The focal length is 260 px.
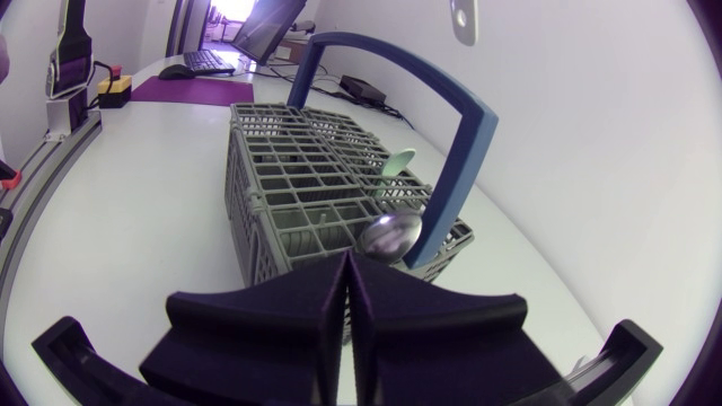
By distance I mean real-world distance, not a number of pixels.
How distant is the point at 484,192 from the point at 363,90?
0.595m

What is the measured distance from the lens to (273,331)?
3.7cm

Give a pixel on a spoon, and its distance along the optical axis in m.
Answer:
(388, 235), 0.109 m

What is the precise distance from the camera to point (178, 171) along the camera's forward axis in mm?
298

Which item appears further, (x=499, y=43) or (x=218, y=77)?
(x=218, y=77)

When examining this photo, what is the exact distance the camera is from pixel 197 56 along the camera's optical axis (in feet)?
2.788

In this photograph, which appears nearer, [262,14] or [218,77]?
[218,77]

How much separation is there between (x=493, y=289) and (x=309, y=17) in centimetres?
273.2

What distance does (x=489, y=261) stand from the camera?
0.373m

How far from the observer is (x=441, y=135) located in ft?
2.584

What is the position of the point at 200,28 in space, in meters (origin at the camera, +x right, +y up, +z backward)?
(-2.516, 2.706, -3.115)

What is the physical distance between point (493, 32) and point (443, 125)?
35.7 centimetres

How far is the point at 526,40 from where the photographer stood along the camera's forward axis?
1.570 ft

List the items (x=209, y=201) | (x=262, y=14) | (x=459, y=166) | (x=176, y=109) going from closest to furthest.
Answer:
(x=459, y=166), (x=209, y=201), (x=176, y=109), (x=262, y=14)

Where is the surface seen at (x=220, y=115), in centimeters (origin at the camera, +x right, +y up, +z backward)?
(-27.7, 15.9, -48.1)

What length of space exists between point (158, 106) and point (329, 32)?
0.474 metres

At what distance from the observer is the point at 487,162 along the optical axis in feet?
2.059

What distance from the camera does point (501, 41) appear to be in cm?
55.2
